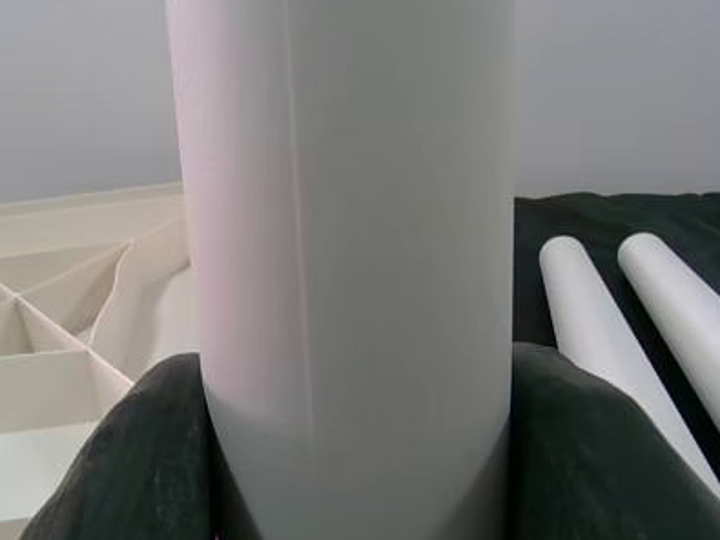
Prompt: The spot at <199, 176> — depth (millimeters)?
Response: 73 mm

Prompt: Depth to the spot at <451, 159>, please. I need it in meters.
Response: 0.069 m

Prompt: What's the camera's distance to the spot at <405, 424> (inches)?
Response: 2.8 in

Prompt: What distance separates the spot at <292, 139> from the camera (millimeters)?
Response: 67 mm

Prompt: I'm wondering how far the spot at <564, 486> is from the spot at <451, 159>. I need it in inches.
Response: 1.2 in

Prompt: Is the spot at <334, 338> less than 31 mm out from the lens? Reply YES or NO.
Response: NO

